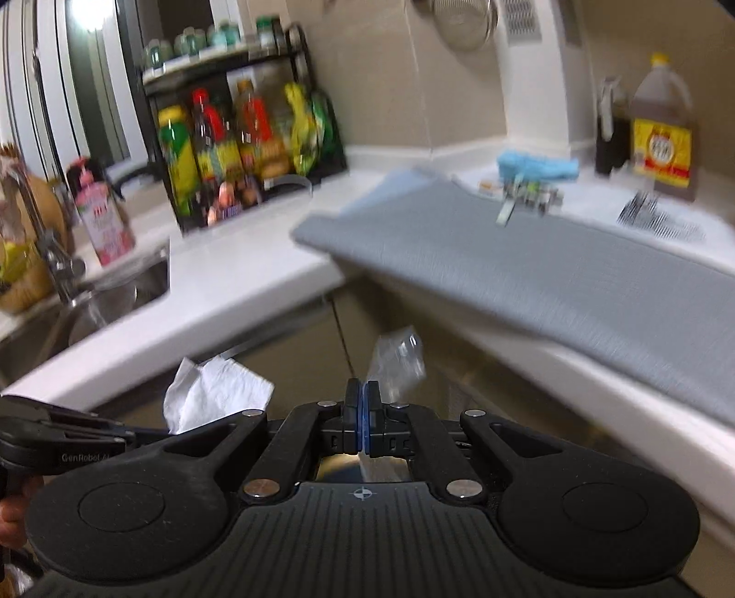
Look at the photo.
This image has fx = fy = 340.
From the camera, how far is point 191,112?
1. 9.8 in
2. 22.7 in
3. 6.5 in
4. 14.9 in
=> 2. 22.7 in
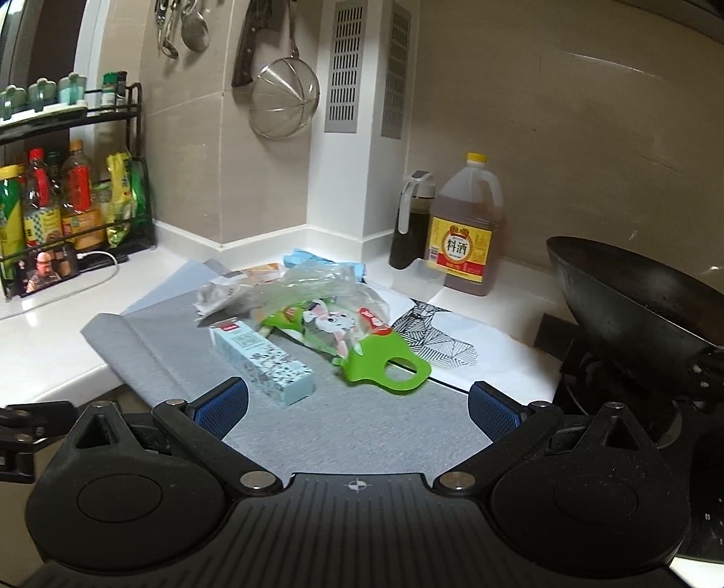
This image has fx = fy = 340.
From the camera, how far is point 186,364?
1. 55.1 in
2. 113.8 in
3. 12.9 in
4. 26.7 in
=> 3. 12.9 in
